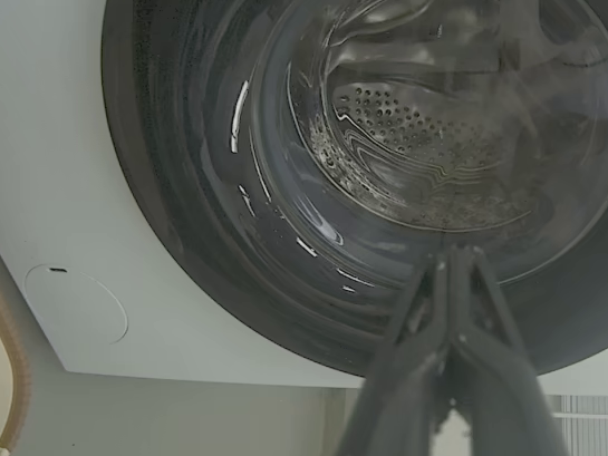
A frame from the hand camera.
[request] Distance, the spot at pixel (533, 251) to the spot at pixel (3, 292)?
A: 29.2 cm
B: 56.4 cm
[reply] B
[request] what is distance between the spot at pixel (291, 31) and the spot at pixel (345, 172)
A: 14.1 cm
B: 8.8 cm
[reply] A
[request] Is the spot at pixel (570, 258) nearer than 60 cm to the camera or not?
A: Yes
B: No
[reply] A
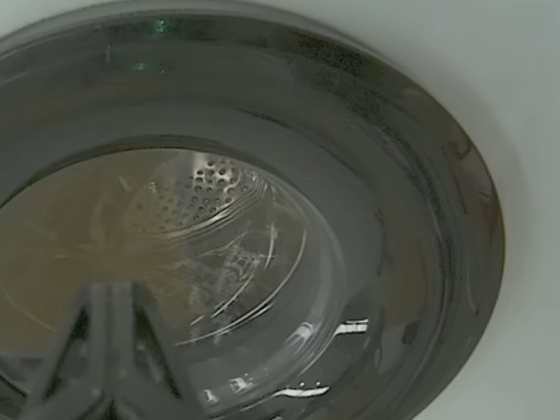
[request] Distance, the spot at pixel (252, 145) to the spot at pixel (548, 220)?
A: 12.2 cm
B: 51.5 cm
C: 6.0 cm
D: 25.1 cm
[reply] D
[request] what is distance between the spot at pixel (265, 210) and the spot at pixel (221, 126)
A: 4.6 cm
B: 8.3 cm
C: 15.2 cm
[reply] C
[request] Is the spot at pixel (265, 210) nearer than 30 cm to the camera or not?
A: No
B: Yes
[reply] A
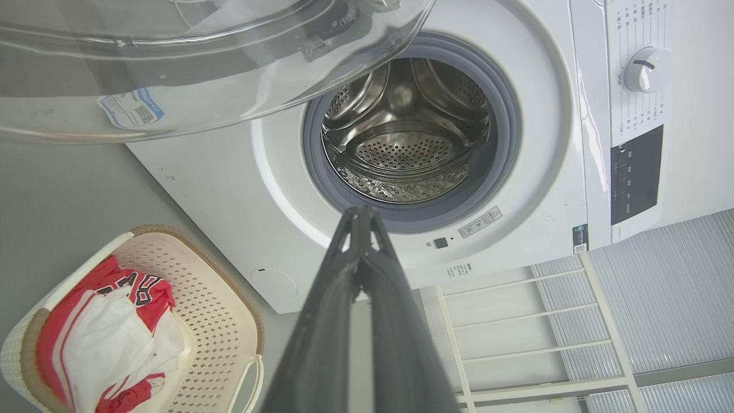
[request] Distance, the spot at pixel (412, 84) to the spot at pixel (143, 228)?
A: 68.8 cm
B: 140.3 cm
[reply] A
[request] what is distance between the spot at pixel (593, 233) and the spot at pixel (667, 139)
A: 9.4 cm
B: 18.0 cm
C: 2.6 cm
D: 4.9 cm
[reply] B
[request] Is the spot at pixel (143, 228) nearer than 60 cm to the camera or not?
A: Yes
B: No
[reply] A
